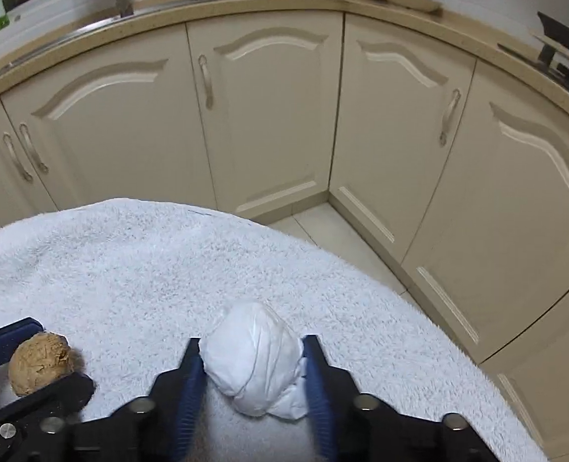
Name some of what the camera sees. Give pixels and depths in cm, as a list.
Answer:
- white crumpled tissue ball [255, 367]: 9.7 cm

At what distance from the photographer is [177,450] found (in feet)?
0.20

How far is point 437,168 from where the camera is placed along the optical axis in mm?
683

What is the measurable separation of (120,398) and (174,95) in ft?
2.26

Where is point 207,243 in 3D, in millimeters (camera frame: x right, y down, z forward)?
(-41, 6, 160)

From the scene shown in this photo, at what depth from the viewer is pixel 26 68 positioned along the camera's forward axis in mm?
397

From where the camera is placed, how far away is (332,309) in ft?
0.45

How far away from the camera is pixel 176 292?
13.9 centimetres

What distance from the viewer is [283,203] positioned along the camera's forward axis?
1.08 m

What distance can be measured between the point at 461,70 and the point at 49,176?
95.9 centimetres

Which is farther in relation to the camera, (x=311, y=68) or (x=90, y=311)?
(x=311, y=68)

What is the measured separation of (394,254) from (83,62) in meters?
1.01

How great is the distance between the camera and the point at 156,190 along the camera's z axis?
2.561ft

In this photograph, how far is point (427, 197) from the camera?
2.463 feet

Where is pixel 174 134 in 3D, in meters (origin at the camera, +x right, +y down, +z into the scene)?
(-0.266, -0.246, 0.704)

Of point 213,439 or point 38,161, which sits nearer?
point 213,439

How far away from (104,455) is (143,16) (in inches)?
28.10

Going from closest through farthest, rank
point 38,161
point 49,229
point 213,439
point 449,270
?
point 213,439, point 49,229, point 38,161, point 449,270
